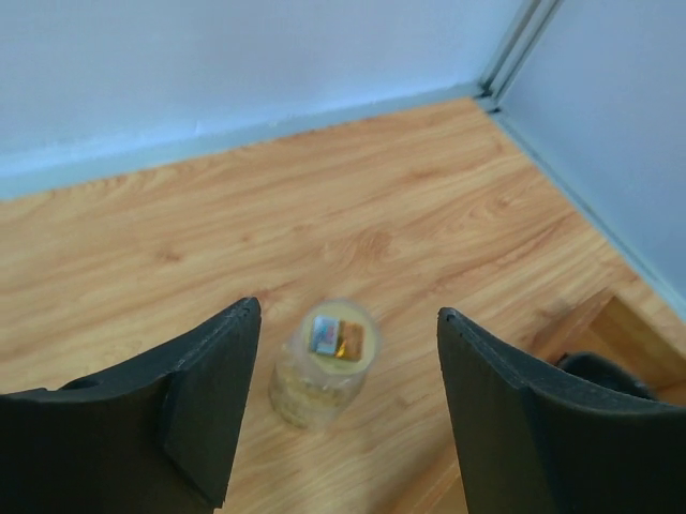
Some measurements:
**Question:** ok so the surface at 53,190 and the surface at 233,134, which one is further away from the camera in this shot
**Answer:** The surface at 233,134.

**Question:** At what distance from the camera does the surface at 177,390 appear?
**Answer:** 3.2 inches.

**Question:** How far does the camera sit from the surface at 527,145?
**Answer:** 21.5 inches.

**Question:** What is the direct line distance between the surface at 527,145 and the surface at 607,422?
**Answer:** 22.2 inches.

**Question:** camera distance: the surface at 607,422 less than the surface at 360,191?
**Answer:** Yep.

